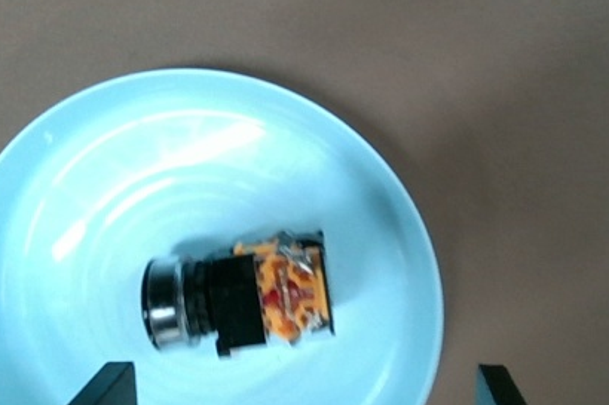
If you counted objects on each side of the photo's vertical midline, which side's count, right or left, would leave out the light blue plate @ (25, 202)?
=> right
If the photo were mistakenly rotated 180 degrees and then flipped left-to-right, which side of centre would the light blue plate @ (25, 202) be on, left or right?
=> left
